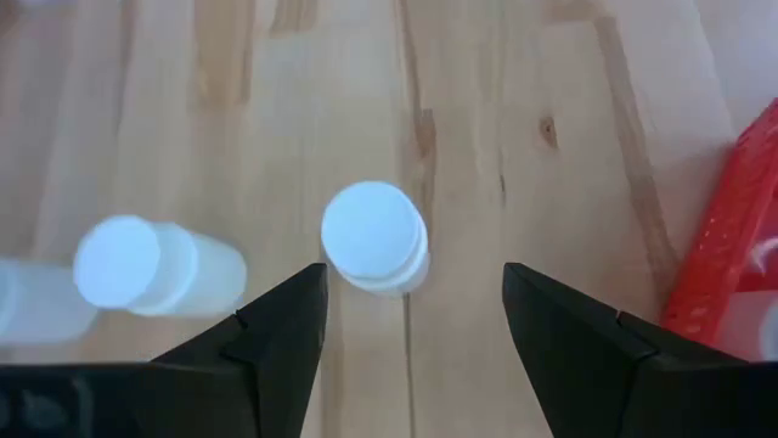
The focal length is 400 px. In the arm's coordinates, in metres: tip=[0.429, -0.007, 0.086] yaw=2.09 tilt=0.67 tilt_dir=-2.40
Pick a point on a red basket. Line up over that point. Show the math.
Red basket: pixel (717, 275)
Going straight down, the gripper lands at: (440, 306)
Offset right in the picture ~ 0.103 m
Offset up in the picture ~ 0.008 m
Picture right, in the arm's axes = (cos(yaw), sin(yaw)) = (cos(2.09), sin(2.09)) = (-0.496, 0.868)
Picture up, in the arm's axes = (-sin(yaw), cos(yaw)) = (-0.868, -0.496)
Move = offset right * picture right + offset up * picture up = 0.103 * (-0.496, 0.868) + 0.008 * (-0.868, -0.496) = (-0.058, 0.085) m
Target = tip + move = (0.429, -0.007) + (-0.058, 0.085) = (0.371, 0.078) m
Length of the move = sqrt((-0.058)**2 + 0.085**2) = 0.103 m
Lined up before the move (within 0.02 m)? 0.103 >= 0.02, so no
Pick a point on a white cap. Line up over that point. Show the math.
White cap: pixel (119, 251)
Going straight down, the gripper lands at: (440, 306)
Offset right in the picture ~ -0.119 m
Offset up in the picture ~ 0.016 m
Picture right, in the arm's axes = (cos(yaw), sin(yaw)) = (cos(2.09), sin(2.09)) = (-0.496, 0.868)
Picture up, in the arm's axes = (-sin(yaw), cos(yaw)) = (-0.868, -0.496)
Move = offset right * picture right + offset up * picture up = -0.119 * (-0.496, 0.868) + 0.016 * (-0.868, -0.496) = (0.045, -0.111) m
Target = tip + move = (0.429, -0.007) + (0.045, -0.111) = (0.474, -0.118) m
Length of the move = sqrt(0.045**2 + (-0.111)**2) = 0.120 m
Lined up before the move (within 0.02 m)? 0.120 >= 0.02, so no
